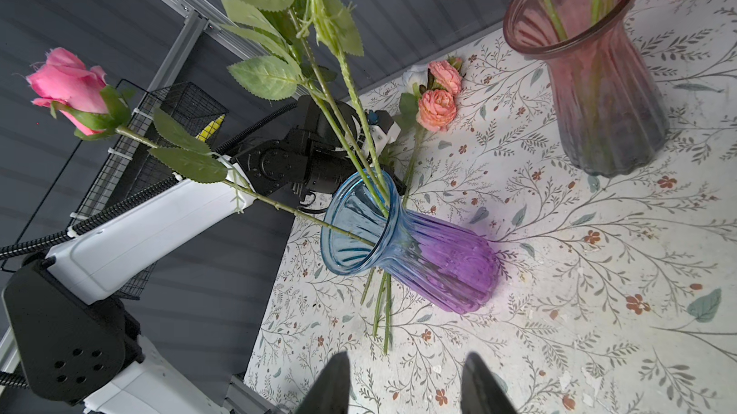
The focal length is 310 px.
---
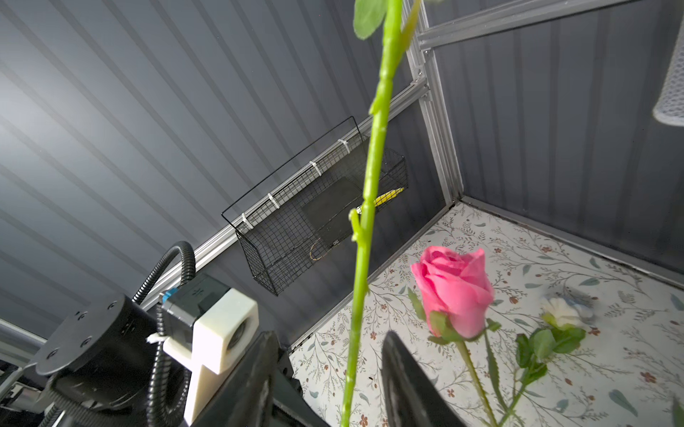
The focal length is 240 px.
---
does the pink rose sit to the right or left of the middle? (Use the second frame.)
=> right
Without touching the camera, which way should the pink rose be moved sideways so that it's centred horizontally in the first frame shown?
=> right
